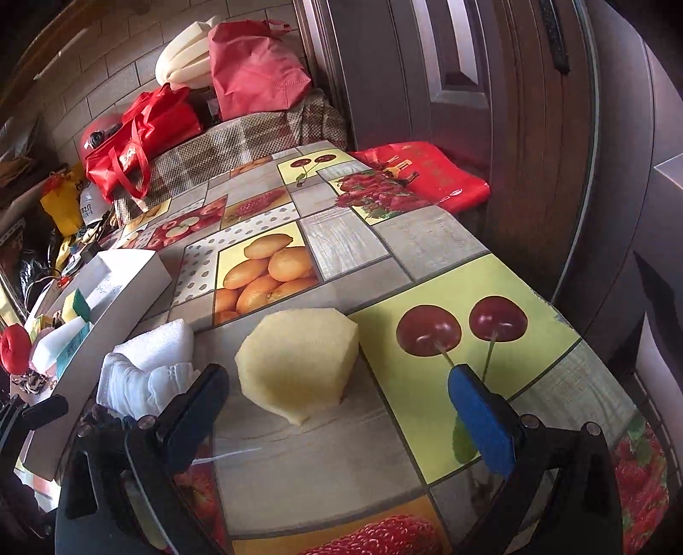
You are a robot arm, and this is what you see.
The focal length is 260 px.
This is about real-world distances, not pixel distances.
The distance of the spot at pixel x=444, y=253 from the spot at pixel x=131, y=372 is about 23.5 centimetres.
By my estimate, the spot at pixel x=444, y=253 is 19.6 centimetres from the camera.
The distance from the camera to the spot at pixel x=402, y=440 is 11.1 centimetres.
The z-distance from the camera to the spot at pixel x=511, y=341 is 13.0 centimetres.
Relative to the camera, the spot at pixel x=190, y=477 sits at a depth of 10.7 centimetres.
